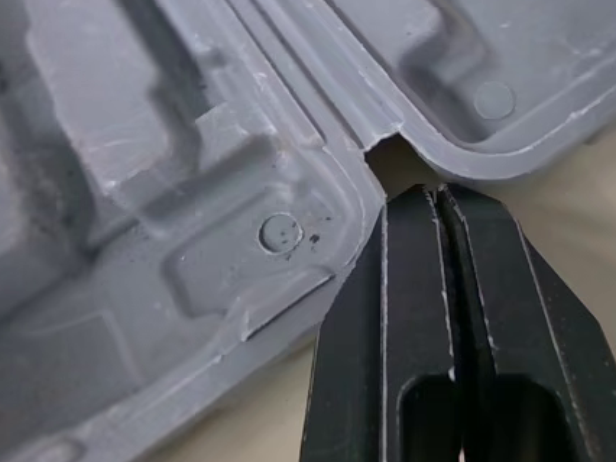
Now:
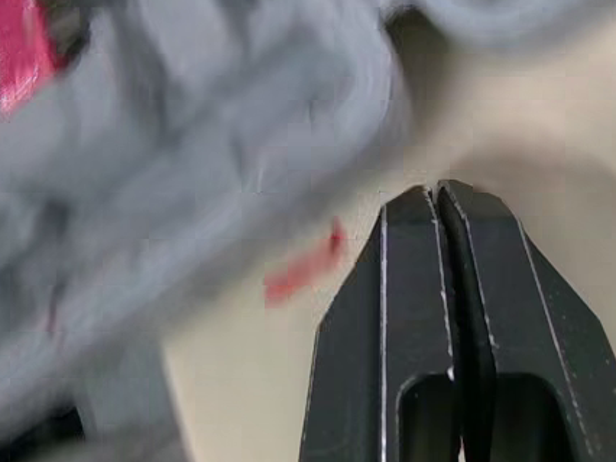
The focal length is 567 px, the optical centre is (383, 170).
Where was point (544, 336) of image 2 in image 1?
on the gripper
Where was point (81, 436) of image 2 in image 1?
out of view
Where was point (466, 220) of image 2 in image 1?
on the gripper
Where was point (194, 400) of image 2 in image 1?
out of view
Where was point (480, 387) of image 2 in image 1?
on the gripper
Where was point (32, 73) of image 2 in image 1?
out of view
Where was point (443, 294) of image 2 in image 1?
on the gripper
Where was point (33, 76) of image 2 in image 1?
out of view
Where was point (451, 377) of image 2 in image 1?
on the gripper
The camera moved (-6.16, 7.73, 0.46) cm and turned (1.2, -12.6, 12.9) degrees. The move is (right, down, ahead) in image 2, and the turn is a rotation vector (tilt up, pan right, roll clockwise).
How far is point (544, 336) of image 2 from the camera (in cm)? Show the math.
In image 1: it moves with the camera, so can't triangulate
Depth by eye ≈ 6.2 cm
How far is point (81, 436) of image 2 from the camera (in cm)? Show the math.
In image 1: out of view, so can't triangulate
Depth by eye ≈ 10.5 cm
